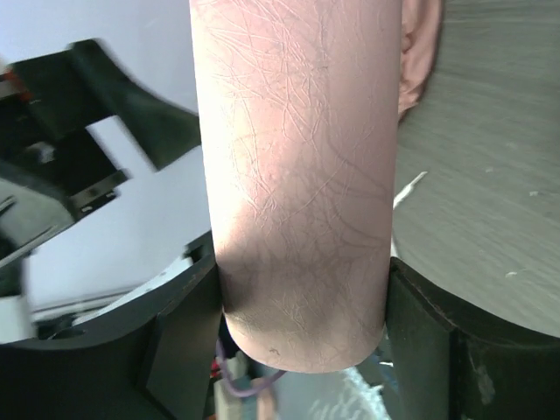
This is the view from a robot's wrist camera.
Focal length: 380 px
> Please give distance of the spot at pixel (450, 207) from the spot at pixel (353, 113).
a) 0.212 metres b) 0.453 metres c) 0.971 metres
a)
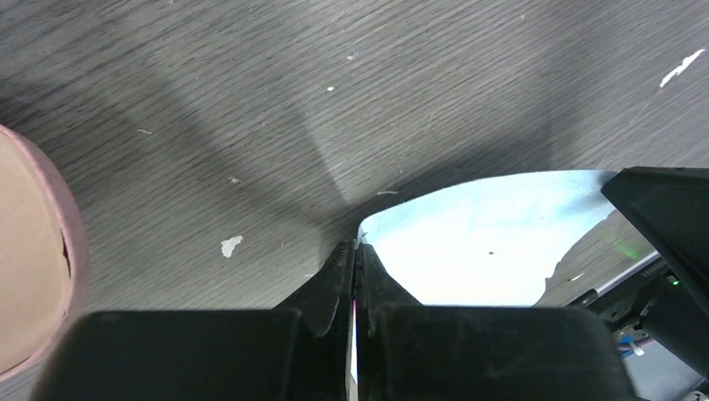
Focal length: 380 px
> Please give distance of the spot at pixel (214, 21) from the spot at pixel (618, 19).
a) 0.162 metres b) 0.073 metres c) 0.241 metres d) 0.109 metres
a)
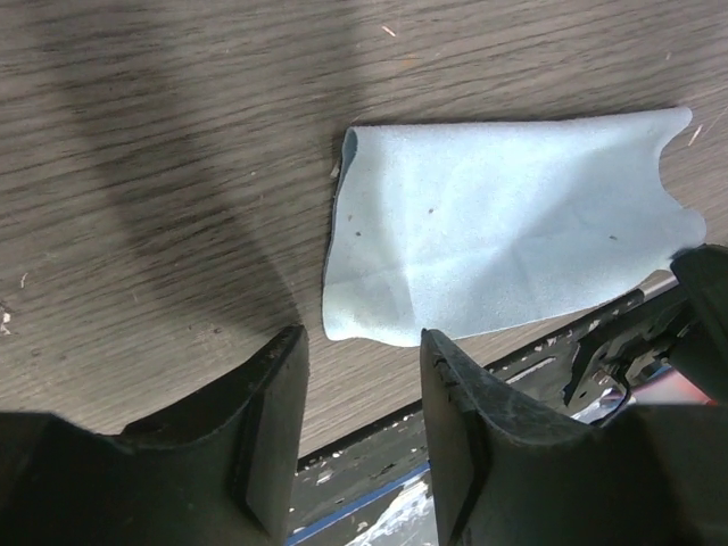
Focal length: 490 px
> Please give distance of the spot at pixel (552, 179) from the spot at pixel (81, 209).
a) 0.053 metres b) 0.134 metres c) 0.084 metres
b)
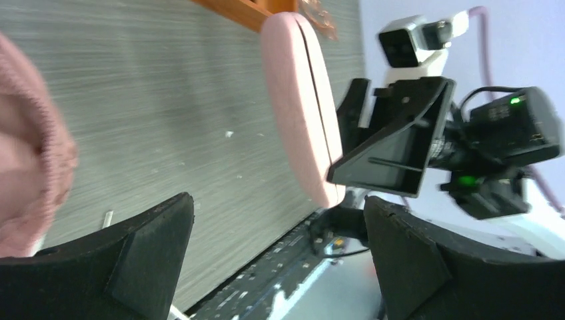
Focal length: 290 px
> Please give distance of the spot at pixel (458, 127) from the spot at pixel (362, 231).
a) 0.670 metres b) 0.323 metres c) 0.156 metres d) 0.075 metres
b)
